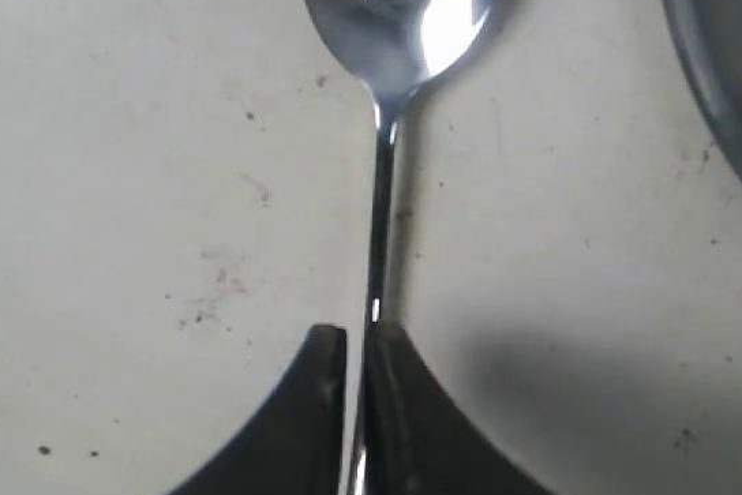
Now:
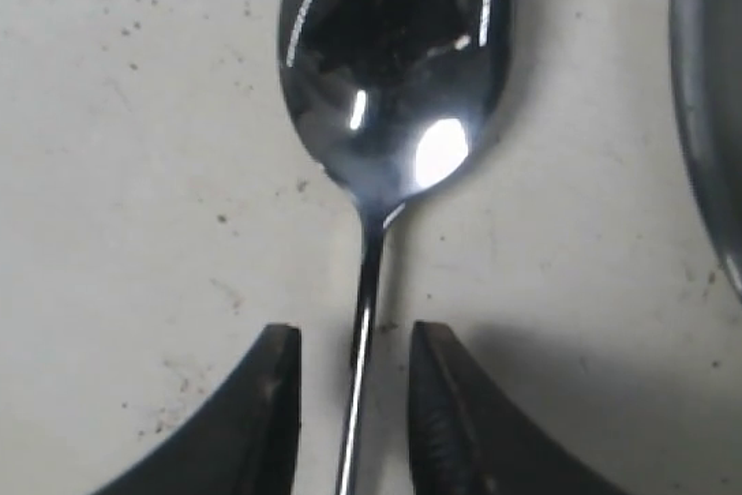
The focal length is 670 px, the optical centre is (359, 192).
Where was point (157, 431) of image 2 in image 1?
[197, 321]
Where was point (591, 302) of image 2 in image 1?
[592, 183]
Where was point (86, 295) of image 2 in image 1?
[129, 191]
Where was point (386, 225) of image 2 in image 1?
[399, 113]
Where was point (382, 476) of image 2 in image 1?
hidden
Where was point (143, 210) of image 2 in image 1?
[179, 109]
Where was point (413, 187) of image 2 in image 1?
[423, 72]
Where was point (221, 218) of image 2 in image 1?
[249, 115]
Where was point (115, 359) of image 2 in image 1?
[156, 251]
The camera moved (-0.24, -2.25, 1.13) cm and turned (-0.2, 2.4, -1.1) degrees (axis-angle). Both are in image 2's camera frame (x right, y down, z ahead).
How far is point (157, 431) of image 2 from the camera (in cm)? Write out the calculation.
In image 1: (197, 321)
Lens distortion: small
Without the rotation = (197, 321) rotated by (0.2, -2.4, 1.1) degrees = (165, 317)
Disparity in y = 317 − 431 = -114 px
Pixels from centre = 317 − 192 = 125 px
Depth = (focal length × move down − pixels from centre × move ahead) / disparity = (670 × (-2.25) − 125 × 1.13) / (-114) = (-1507.5 − 141.25) / (-114) = -1648.75 / (-114) = 14.5 cm
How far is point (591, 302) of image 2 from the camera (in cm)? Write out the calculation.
In image 1: (592, 183)
Lens distortion: small
Without the rotation = (592, 183) rotated by (0.2, -2.4, 1.1) degrees = (561, 185)
Disparity in y = 185 − 302 = -117 px
Pixels from centre = 185 − 192 = -7 px
Depth = (focal length × move down − pixels from centre × move ahead) / disparity = (670 × (-2.25) − (-7) × 1.13) / (-117) = (-1507.5 − (-7.91)) / (-117) = -1499.59 / (-117) = 12.8 cm
